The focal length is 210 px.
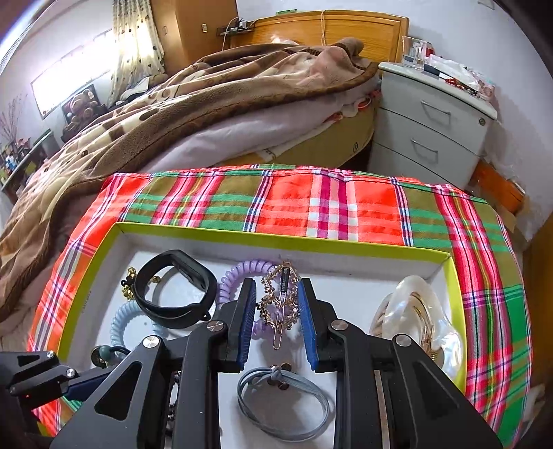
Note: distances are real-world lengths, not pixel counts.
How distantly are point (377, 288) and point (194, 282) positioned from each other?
0.129 m

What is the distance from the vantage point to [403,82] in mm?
436

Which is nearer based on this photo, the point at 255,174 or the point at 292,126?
the point at 255,174

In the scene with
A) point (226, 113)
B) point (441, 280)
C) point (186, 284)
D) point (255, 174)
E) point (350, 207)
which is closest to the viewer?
point (441, 280)

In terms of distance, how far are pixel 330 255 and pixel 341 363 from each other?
0.249 ft

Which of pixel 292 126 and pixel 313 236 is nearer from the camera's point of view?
pixel 313 236

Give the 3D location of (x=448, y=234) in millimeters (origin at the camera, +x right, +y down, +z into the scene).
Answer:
(159, 2, 148)

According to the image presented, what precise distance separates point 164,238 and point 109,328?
97mm

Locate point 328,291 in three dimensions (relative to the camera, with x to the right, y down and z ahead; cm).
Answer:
(3.5, 3.9, 13.4)

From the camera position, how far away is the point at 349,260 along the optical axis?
13.0 centimetres

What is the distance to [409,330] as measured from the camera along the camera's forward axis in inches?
3.28

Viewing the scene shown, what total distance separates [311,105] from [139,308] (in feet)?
1.694

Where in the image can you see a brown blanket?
(172, 103)

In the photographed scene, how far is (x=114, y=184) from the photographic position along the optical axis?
243 mm

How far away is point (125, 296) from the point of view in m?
0.136

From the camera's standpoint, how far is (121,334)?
0.122 metres

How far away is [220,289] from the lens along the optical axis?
13.7cm

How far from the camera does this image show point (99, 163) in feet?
1.086

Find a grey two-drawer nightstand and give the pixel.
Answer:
(431, 124)
